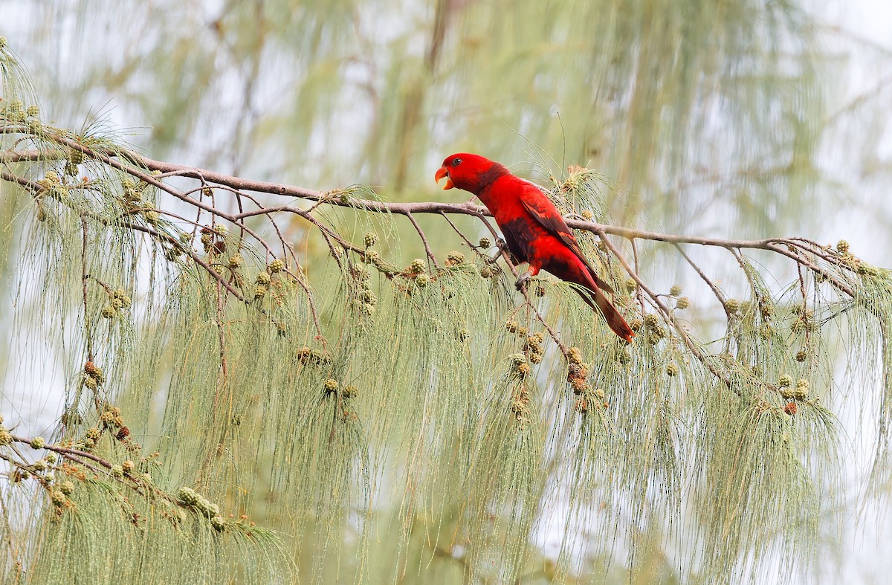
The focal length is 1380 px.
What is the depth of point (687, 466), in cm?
111.9
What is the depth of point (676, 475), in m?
1.11
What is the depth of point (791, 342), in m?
1.16
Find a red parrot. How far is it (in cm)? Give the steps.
Pixel: (532, 229)
Endpoints: (456, 154), (634, 334)
Span in pixels = sqrt((634 - 456)**2 + (334 - 154)**2) = 253 px
True span ~ 25.0 cm
Distance from the camera = focal length * true span / span in pixels = 1380 * 25.0 / 253 = 136.4 cm
